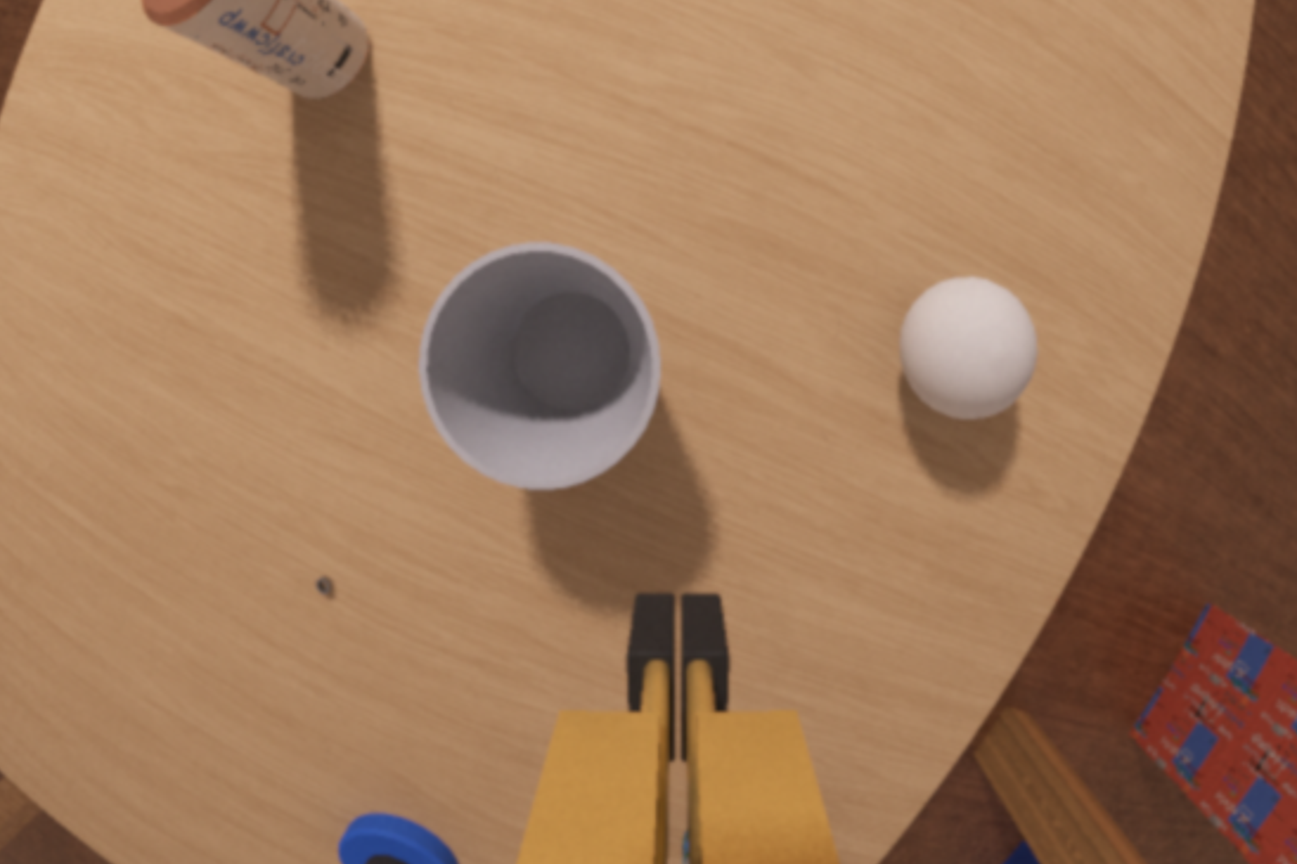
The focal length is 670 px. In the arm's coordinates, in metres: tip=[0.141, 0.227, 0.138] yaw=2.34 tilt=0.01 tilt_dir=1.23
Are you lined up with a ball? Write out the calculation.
Ball: pixel (969, 349)
Going straight down, the gripper lands at: (675, 451)
Offset right in the picture: about 0.124 m
Offset up in the picture: about 0.056 m
Picture right, in the arm's axes = (cos(yaw), sin(yaw)) = (cos(2.34), sin(2.34)) = (-0.696, 0.718)
Picture up, in the arm's axes = (-sin(yaw), cos(yaw)) = (-0.718, -0.696)
Move = offset right * picture right + offset up * picture up = 0.124 * (-0.696, 0.718) + 0.056 * (-0.718, -0.696) = (-0.127, 0.050) m
Goal = tip + move = (0.141, 0.227) + (-0.127, 0.050) = (0.014, 0.277) m
Distance to move = sqrt((-0.127)^2 + 0.050^2) = 0.136 m
Lined up (within 0.02 m)? 0.136 >= 0.02, so no
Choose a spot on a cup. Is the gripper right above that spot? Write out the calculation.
Cup: pixel (540, 365)
Going straight down, the gripper lands at: (675, 451)
Offset right in the picture: about -0.066 m
Offset up in the picture: about 0.043 m
Picture right, in the arm's axes = (cos(yaw), sin(yaw)) = (cos(2.34), sin(2.34)) = (-0.696, 0.718)
Picture up, in the arm's axes = (-sin(yaw), cos(yaw)) = (-0.718, -0.696)
Move = offset right * picture right + offset up * picture up = -0.066 * (-0.696, 0.718) + 0.043 * (-0.718, -0.696) = (0.015, -0.077) m
Goal = tip + move = (0.141, 0.227) + (0.015, -0.077) = (0.156, 0.150) m
Distance to move = sqrt(0.015^2 + (-0.077)^2) = 0.078 m
Lined up (within 0.02 m)? 0.078 >= 0.02, so no
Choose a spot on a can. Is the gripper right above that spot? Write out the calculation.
Can: pixel (252, 5)
Going straight down, the gripper lands at: (675, 451)
Offset right in the picture: about -0.168 m
Offset up in the picture: about 0.203 m
Picture right, in the arm's axes = (cos(yaw), sin(yaw)) = (cos(2.34), sin(2.34)) = (-0.696, 0.718)
Picture up, in the arm's axes = (-sin(yaw), cos(yaw)) = (-0.718, -0.696)
Move = offset right * picture right + offset up * picture up = -0.168 * (-0.696, 0.718) + 0.203 * (-0.718, -0.696) = (-0.029, -0.262) m
Goal = tip + move = (0.141, 0.227) + (-0.029, -0.262) = (0.112, -0.035) m
Distance to move = sqrt((-0.029)^2 + (-0.262)^2) = 0.264 m
Lined up (within 0.02 m)? 0.264 >= 0.02, so no
